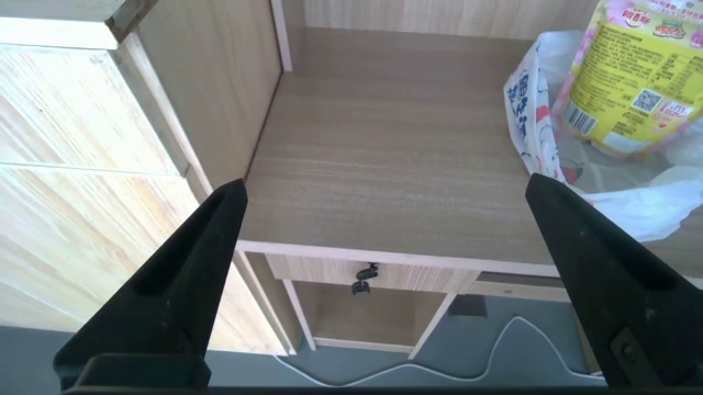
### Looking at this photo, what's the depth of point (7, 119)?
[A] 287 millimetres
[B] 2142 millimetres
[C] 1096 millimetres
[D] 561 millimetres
A

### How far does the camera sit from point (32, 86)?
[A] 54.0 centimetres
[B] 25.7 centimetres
B

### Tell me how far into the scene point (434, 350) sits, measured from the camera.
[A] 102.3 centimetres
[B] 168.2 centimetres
A

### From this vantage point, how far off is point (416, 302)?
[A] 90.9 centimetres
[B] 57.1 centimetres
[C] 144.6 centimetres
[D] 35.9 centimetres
A

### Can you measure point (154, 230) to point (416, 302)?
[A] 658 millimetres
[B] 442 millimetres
A

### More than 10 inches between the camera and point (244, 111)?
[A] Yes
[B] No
A

